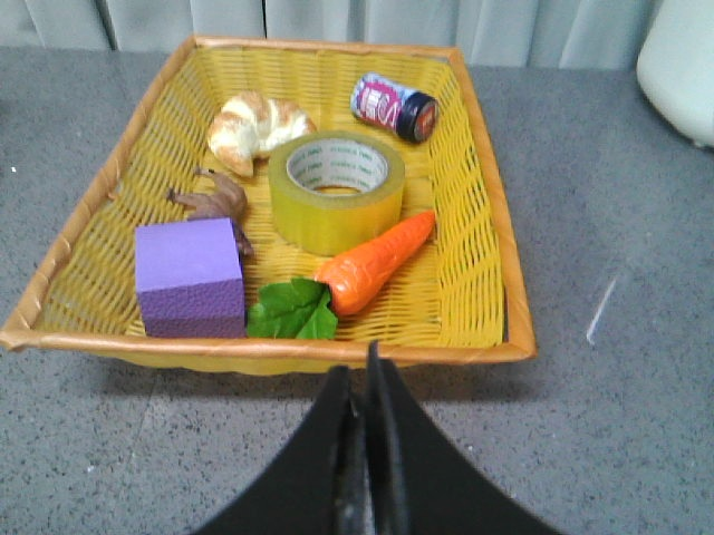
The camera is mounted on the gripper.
Please find the distance between the tape and the gripper's fingertips. 29.5 cm.
Tell me the sideways distance I'd have to cover to line up with the yellow basket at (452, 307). 6.3 cm to the right.
how far till the fingertips are even with the yellow basket 24.5 cm.
